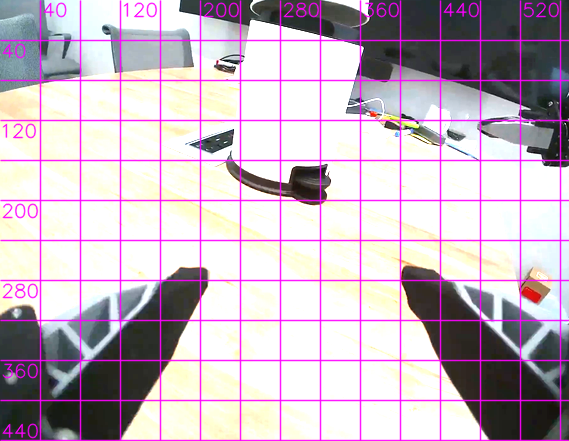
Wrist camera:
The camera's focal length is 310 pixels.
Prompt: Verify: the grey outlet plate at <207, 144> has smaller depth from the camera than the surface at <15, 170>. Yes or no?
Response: No

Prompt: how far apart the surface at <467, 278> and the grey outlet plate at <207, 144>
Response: Approximately 48.8 cm

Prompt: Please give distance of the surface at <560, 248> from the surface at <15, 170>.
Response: Approximately 182.3 cm

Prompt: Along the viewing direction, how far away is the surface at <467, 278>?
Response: Approximately 38.3 cm

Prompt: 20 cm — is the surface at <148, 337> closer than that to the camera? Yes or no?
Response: Yes

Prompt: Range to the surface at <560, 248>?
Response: Approximately 118.9 cm

